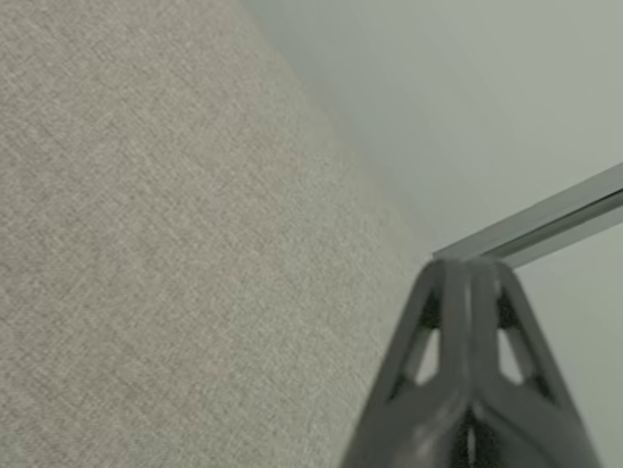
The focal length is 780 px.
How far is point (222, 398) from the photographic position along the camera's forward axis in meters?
0.26

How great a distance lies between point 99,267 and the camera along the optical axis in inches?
9.66

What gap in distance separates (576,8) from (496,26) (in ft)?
0.24

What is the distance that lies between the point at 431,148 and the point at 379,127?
0.181 feet

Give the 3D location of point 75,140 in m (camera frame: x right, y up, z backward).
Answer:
(-0.072, 0.029, -0.264)

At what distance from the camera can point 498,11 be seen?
0.68 m

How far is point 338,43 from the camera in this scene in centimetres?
72.9

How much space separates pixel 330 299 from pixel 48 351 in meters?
0.14

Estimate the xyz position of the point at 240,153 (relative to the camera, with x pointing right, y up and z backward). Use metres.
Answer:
(-0.028, 0.034, -0.338)

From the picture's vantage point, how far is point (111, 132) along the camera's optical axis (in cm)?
27.9

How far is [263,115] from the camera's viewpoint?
370 millimetres

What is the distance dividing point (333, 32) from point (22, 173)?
0.52m

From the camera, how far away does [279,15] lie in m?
0.72

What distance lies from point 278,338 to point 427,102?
0.49 metres

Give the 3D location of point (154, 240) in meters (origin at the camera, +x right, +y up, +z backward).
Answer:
(-0.049, -0.002, -0.268)

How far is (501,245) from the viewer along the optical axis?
31.85 inches

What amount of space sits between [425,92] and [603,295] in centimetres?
30.8

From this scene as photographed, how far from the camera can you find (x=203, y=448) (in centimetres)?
24.3
